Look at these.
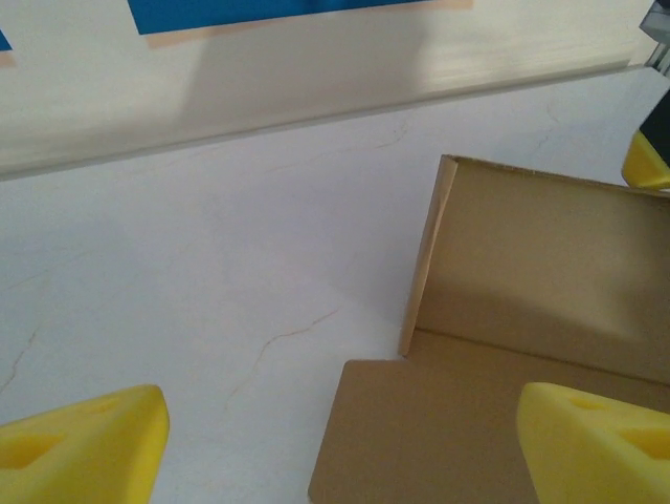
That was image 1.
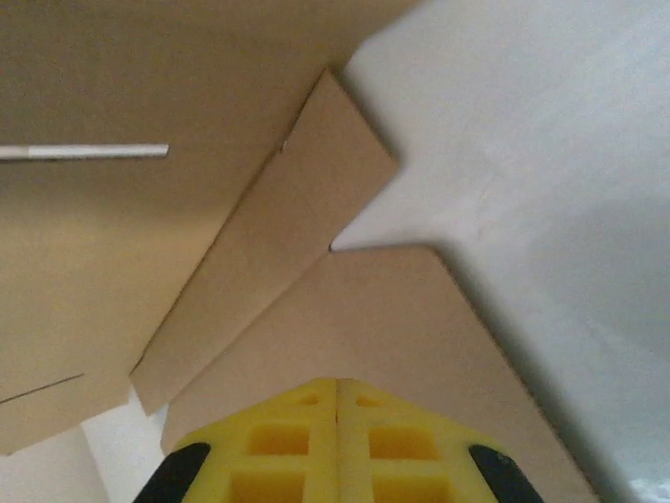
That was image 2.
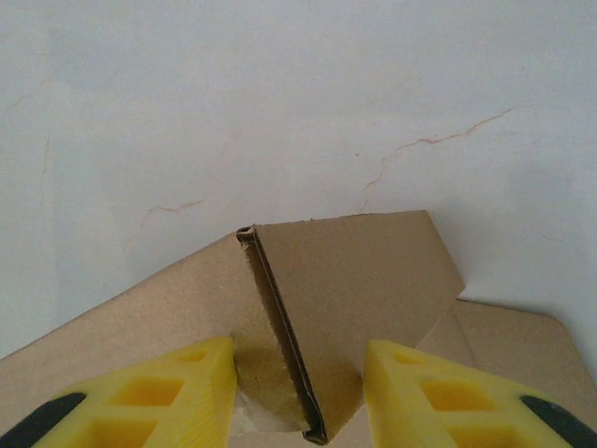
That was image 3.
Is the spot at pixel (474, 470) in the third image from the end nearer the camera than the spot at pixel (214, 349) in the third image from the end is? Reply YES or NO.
YES
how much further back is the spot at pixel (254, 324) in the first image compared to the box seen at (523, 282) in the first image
The gap is 5.5 centimetres.
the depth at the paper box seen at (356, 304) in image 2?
Approximately 17.0 centimetres.
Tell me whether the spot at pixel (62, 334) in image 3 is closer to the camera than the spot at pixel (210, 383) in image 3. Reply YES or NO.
NO
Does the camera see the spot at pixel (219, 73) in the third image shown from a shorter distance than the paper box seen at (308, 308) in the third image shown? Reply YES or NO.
NO
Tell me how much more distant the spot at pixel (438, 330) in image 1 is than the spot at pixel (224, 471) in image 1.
Looks like 6.8 centimetres.
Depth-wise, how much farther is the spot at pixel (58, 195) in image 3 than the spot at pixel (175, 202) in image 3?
Close to 11.3 centimetres.
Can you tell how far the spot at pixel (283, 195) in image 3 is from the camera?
26.7 centimetres from the camera.
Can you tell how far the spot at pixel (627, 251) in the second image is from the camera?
Roughly 10.1 centimetres.
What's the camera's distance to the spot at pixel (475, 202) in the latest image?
I'd estimate 20.0 centimetres.
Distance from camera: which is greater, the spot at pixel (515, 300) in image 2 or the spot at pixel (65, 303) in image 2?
The spot at pixel (65, 303) in image 2 is deeper.
